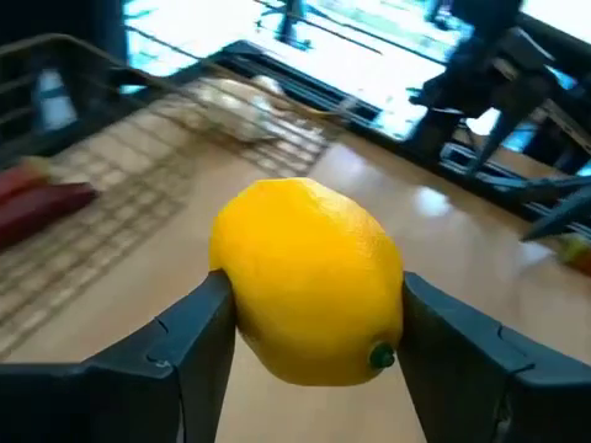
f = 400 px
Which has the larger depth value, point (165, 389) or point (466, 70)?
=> Point (466, 70) is farther.
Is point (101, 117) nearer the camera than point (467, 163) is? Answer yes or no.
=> Yes
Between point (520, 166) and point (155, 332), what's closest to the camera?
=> Point (155, 332) is the nearer one.
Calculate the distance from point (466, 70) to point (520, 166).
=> Around 0.249 m, point to point.
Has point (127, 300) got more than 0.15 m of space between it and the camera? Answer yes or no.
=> Yes
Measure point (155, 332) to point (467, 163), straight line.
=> About 0.622 m apart.
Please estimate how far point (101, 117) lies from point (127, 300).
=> Estimated: 0.271 m.
